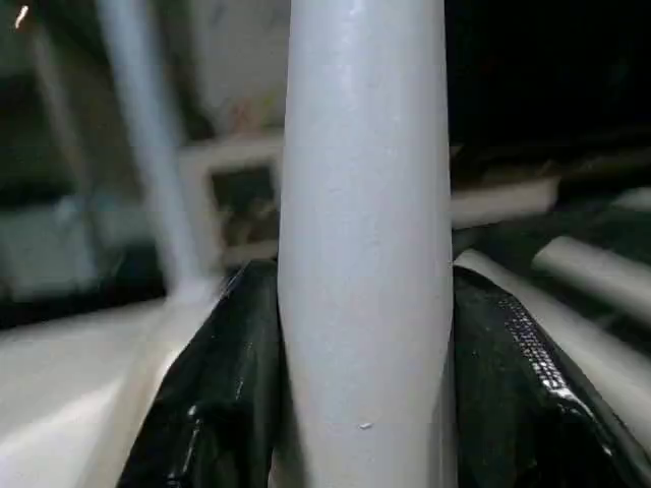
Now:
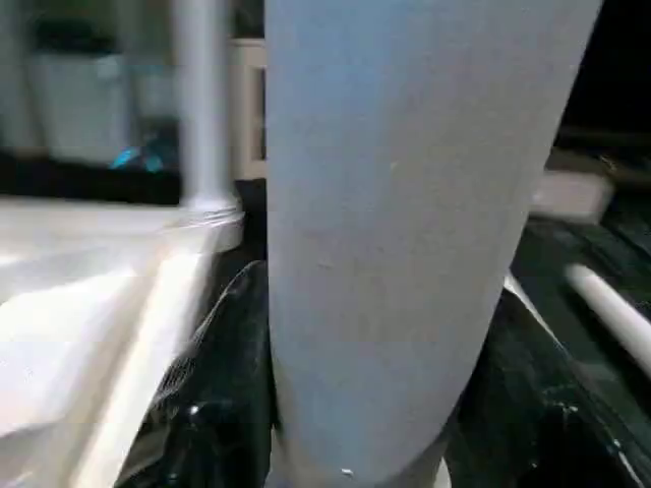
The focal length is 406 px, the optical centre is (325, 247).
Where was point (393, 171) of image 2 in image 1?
out of view
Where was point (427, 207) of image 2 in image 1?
out of view
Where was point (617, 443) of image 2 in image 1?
on the gripper
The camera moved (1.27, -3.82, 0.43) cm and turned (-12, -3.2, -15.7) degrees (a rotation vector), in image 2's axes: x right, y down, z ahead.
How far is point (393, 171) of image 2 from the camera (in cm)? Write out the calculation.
In image 1: out of view, so can't triangulate
Depth by eye ≈ 4.9 cm
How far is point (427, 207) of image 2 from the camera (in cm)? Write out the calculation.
In image 1: out of view, so can't triangulate
Depth by eye ≈ 5.1 cm
